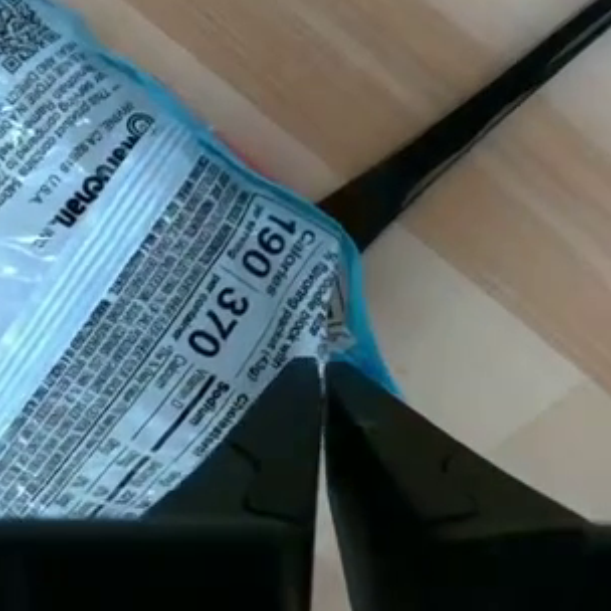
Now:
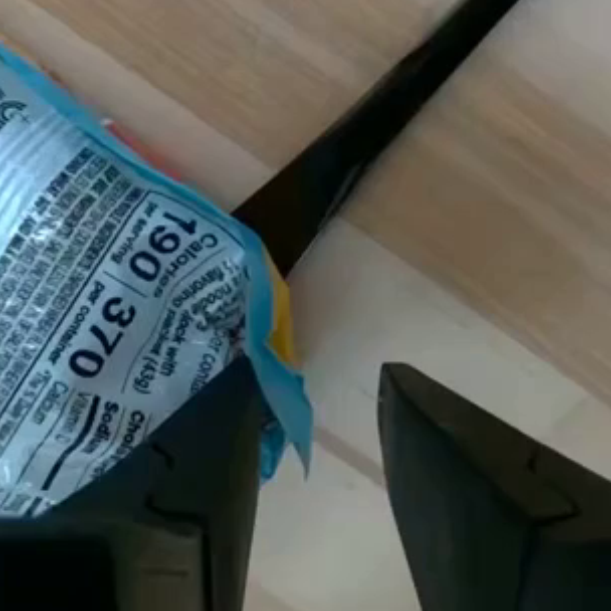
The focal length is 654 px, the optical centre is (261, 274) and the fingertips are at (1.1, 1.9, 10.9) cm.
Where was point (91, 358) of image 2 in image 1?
[208, 339]
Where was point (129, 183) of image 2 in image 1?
[237, 187]
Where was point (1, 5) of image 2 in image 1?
[110, 13]
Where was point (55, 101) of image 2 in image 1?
[178, 115]
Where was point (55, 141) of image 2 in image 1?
[179, 151]
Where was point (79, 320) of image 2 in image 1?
[198, 305]
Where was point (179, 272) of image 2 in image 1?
[289, 272]
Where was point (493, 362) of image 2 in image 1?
[512, 350]
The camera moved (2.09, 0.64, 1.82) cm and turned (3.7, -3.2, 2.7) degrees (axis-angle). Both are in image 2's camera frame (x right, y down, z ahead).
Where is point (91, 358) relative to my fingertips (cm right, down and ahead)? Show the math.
Same point in image 1: (208, 339)
Lens distortion: small
Without the rotation = (208, 339) rotated by (-3.7, 3.2, -2.7) degrees = (248, 383)
Shift in x = 248 − 91 = 157 px
Pixels from centre = 248 − 261 = -13 px
Depth = (focal length × move right − pixels from centre × move ahead) / shift = (654 × 2.09 − (-13) × 1.82) / 157 = (1366.86 − (-23.66)) / 157 = 1390.52 / 157 = 8.9 cm
Right of the camera = (x − centre x) × depth / focal length = (91 − 261) × 8.9 / 654 = -2.3 cm
Down from the camera = (y − centre y) × depth / focal length = (358 − 274) × 8.9 / 654 = 1.1 cm
From the fingertips = (right, down, depth) − fingertips = (-2.3, 1.1, 8.9) − (1.1, 1.9, 10.9) = (-3.4, -0.8, -2.0) cm
If I closed now, would that point be between the fingertips? maybe
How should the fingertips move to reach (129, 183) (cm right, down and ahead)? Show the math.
Same point in image 1: (237, 187)
Lens distortion: small
Without the rotation = (237, 187) rotated by (-3.7, 3.2, -2.7) degrees = (271, 230)
Shift in x = 271 − 129 = 142 px
Pixels from centre = 271 − 261 = 10 px
Depth = (focal length × move right − pixels from centre × move ahead) / shift = (654 × 2.09 − 10 × 1.82) / 142 = (1366.86 − 18.2) / 142 = 1348.66 / 142 = 9.5 cm
Right of the camera = (x − centre x) × depth / focal length = (129 − 261) × 9.5 / 654 = -1.9 cm
Down from the camera = (y − centre y) × depth / focal length = (183 − 274) × 9.5 / 654 = -1.3 cm
From the fingertips = (right, down, depth) − fingertips = (-1.9, -1.3, 9.5) − (1.1, 1.9, 10.9) = (-3.0, -3.2, -1.4) cm
If I closed now, would that point be between the fingertips? no
